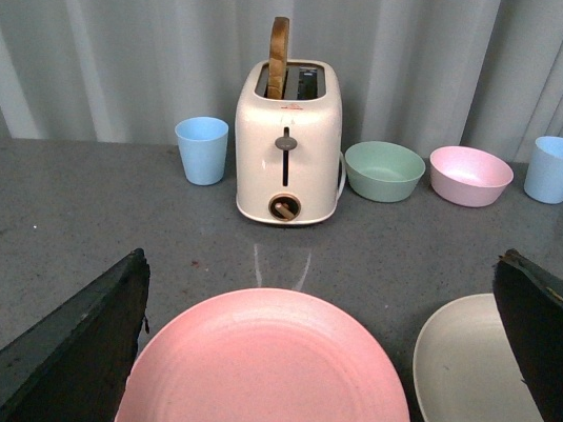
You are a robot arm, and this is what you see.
Input: Gripper-to-pink plate at pixel (x=263, y=361) alignment offset, please.
1) right: 26 mm / up: 276 mm
2) left: 26 mm / up: 276 mm
3) left: 26 mm / down: 276 mm
4) right: 26 mm / down: 276 mm
Output: 3
Input: How far forward is the pink plate at pixel (x=263, y=361), measured from the fingertips along where the gripper points?
1) 284 mm
2) 176 mm
Output: 2
